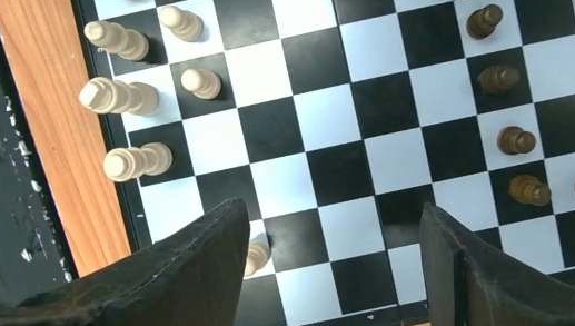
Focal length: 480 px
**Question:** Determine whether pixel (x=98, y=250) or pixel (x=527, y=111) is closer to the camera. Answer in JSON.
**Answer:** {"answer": "pixel (x=527, y=111)"}

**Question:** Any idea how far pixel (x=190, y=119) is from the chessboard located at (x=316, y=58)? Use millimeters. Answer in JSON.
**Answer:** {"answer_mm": 77}

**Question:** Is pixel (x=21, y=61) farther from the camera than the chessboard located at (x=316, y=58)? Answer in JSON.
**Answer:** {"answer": true}

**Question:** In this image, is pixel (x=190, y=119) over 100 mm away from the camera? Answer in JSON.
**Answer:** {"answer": true}

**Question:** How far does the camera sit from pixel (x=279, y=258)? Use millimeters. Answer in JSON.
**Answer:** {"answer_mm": 272}

